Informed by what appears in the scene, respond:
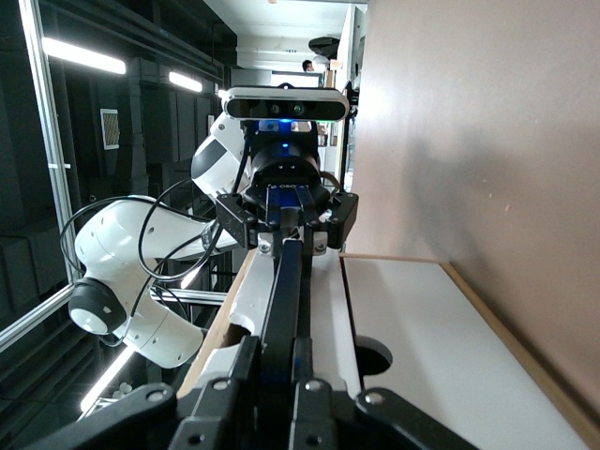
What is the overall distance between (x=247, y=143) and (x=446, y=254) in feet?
0.776

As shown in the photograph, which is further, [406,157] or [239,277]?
[406,157]

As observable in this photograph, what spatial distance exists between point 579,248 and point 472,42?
260 mm

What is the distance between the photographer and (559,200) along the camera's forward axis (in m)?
0.214

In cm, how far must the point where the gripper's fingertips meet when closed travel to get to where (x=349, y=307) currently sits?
11.4

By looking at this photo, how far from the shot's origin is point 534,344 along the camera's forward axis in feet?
0.743

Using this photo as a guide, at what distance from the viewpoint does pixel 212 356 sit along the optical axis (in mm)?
172

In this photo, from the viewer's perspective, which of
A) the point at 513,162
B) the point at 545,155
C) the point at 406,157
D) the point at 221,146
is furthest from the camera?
the point at 406,157

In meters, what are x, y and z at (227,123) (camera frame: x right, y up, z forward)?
(-0.081, 0.112, 0.393)

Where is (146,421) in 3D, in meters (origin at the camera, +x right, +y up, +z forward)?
(-0.044, -0.055, 0.101)

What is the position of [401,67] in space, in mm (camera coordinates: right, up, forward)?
(186, 299, 677)

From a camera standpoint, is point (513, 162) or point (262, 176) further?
point (262, 176)

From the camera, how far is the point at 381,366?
0.709 ft

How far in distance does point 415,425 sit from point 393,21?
2.858 feet

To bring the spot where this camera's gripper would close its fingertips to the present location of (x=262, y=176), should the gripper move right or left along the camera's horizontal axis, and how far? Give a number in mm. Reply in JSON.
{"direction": "left", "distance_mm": 24}

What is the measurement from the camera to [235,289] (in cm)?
27.8

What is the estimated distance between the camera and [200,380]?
5.71 inches

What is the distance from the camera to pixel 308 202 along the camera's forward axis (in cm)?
28.1

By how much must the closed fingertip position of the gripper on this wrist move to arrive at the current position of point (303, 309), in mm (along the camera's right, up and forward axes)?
(11, 13, 42)

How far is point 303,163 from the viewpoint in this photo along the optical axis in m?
0.316

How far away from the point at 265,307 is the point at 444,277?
0.177 meters

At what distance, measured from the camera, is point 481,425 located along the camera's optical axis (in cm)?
16.4

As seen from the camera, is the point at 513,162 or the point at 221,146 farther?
the point at 221,146

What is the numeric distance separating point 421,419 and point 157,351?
0.682 m

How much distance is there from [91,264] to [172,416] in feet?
1.680

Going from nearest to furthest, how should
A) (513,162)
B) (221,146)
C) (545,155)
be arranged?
1. (545,155)
2. (513,162)
3. (221,146)

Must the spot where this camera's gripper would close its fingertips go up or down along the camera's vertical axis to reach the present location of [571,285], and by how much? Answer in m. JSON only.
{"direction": "up", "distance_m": 0.027}
